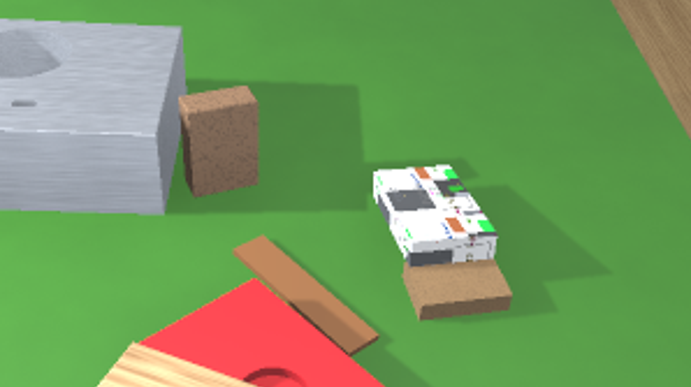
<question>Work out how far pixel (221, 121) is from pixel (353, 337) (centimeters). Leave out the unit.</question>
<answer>13.4</answer>
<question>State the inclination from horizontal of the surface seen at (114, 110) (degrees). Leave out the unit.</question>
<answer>0</answer>
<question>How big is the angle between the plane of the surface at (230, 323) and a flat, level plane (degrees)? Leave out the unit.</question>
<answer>0</answer>
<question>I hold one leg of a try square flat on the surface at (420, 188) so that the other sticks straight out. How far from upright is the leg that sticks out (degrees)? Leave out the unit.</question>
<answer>9</answer>
